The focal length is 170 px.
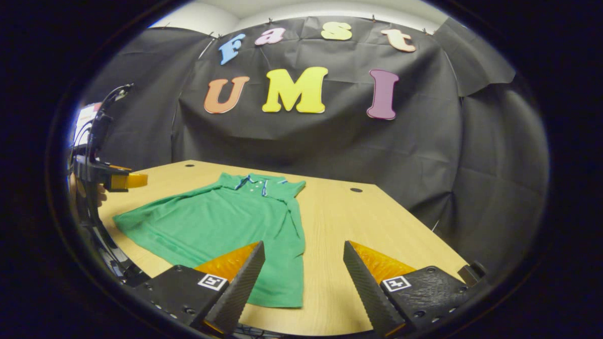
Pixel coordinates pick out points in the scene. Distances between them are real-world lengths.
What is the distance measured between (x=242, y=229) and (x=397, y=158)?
2.505 feet

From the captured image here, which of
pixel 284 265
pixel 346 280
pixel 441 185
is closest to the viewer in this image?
pixel 346 280

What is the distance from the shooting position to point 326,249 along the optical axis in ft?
0.888

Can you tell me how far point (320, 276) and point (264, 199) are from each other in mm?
325

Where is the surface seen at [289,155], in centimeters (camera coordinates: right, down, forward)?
(-6.7, -8.8, 87.1)

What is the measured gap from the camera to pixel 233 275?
7.7cm

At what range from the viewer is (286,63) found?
2.530 ft

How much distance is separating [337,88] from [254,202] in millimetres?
719

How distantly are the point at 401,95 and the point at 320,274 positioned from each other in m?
0.894

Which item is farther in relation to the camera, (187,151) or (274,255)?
(187,151)

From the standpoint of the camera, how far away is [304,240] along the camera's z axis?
0.963 ft

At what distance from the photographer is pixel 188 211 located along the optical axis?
327mm

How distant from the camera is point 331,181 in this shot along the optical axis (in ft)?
2.515

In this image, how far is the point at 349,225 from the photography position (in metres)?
0.364

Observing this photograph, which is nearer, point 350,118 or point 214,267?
point 214,267

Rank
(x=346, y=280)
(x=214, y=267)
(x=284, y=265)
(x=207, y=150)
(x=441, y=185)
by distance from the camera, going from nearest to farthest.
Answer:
(x=214, y=267)
(x=346, y=280)
(x=284, y=265)
(x=441, y=185)
(x=207, y=150)

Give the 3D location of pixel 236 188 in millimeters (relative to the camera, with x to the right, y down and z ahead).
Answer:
(-226, 75, 527)

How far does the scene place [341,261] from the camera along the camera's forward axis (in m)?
0.236

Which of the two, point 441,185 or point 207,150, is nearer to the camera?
point 441,185

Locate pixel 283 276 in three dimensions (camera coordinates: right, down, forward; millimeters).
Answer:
(-29, 183, 192)

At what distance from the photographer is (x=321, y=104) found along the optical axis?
2.501ft

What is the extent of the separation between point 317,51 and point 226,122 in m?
0.746

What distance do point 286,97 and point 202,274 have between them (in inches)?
35.70
